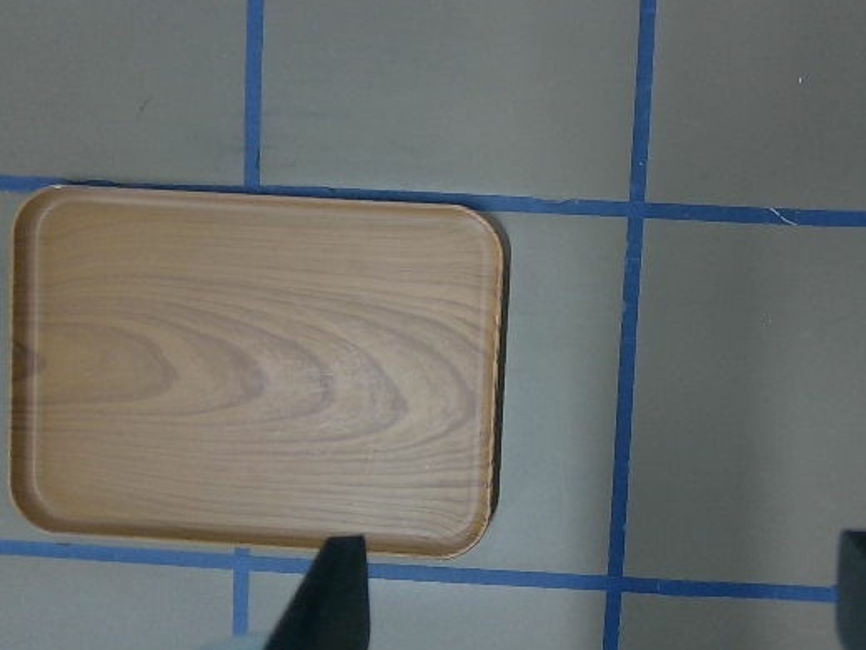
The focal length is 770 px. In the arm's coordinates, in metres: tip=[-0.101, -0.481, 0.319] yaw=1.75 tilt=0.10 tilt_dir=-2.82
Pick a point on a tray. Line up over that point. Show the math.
Tray: at (252, 367)
Going straight down, the gripper lands at: (569, 359)
Gap right in the image ≈ -0.205 m
Gap up in the image ≈ -0.002 m
Image right, in the arm's axes = (cos(yaw), sin(yaw)) = (cos(1.75), sin(1.75)) = (-0.178, 0.984)
Image up, in the arm's axes = (-sin(yaw), cos(yaw)) = (-0.984, -0.178)
Move = gap right * image right + gap up * image up = -0.205 * (-0.178, 0.984) + (-0.002) * (-0.984, -0.178) = (0.038, -0.201) m
Goal = tip + move = (-0.101, -0.481) + (0.038, -0.201) = (-0.063, -0.682) m
Distance to move = sqrt(0.038^2 + (-0.201)^2) = 0.205 m
Lined up already (within 0.02 m)? 0.205 >= 0.02, so no
